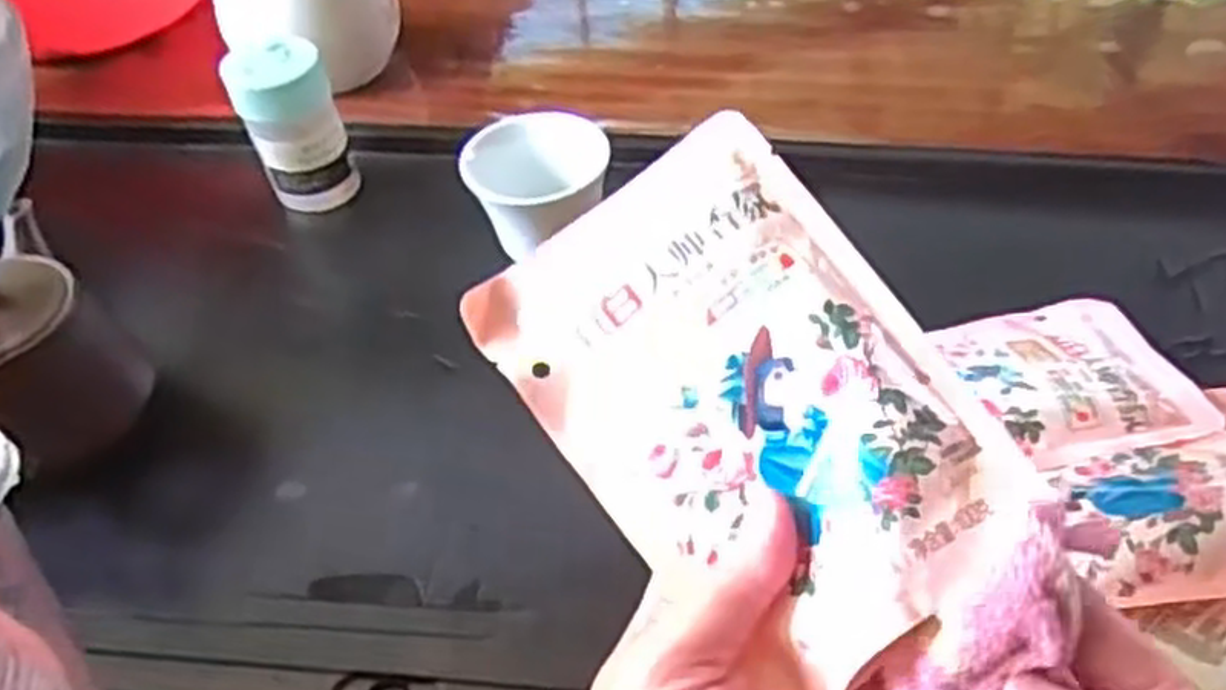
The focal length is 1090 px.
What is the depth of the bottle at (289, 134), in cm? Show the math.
Endpoints: (261, 40), (326, 212)
Actual span ~ 9.9 cm
Apparent span = sqrt((326 - 261)**2 + (212 - 40)**2) = 184 px
Distance from the camera = focal length * actual span / apparent span = 1090 * 9.9 / 184 = 58.6 cm
